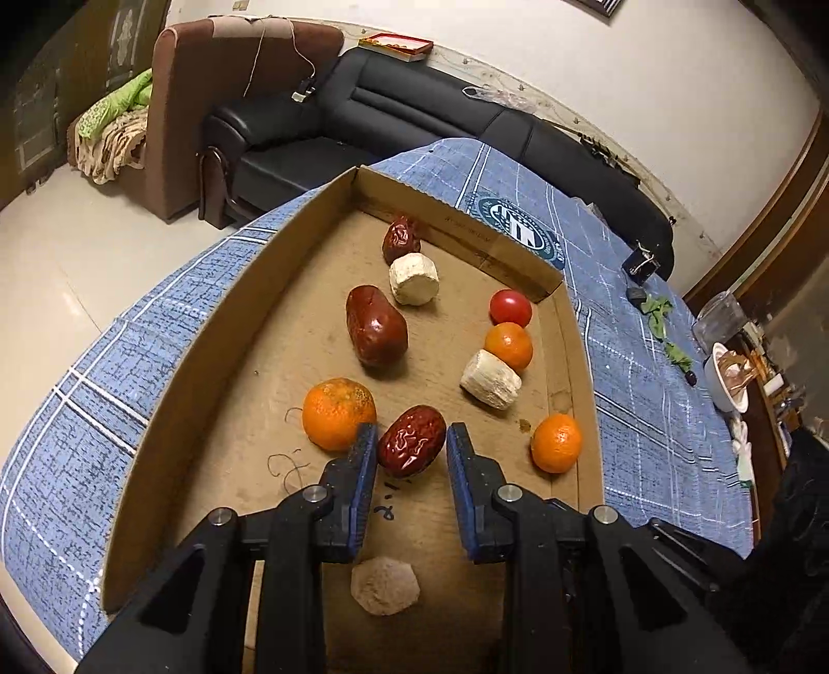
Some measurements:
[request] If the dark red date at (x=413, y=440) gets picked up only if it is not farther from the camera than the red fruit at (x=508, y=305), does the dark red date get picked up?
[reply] Yes.
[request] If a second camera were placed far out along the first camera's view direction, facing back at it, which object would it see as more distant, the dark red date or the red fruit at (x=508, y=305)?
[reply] The dark red date.
